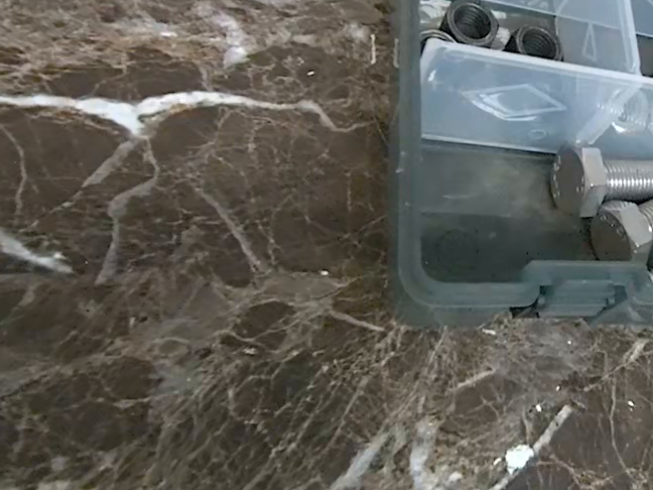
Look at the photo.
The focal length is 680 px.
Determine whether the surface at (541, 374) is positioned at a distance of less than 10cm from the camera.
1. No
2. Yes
1.
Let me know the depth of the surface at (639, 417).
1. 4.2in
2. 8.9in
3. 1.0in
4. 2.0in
2.
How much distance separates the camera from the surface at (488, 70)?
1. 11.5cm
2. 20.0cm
2.
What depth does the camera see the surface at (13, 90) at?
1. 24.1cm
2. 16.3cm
1.
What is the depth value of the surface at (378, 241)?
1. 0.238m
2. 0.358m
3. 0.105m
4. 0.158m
1.
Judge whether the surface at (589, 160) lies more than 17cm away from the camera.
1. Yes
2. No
1.
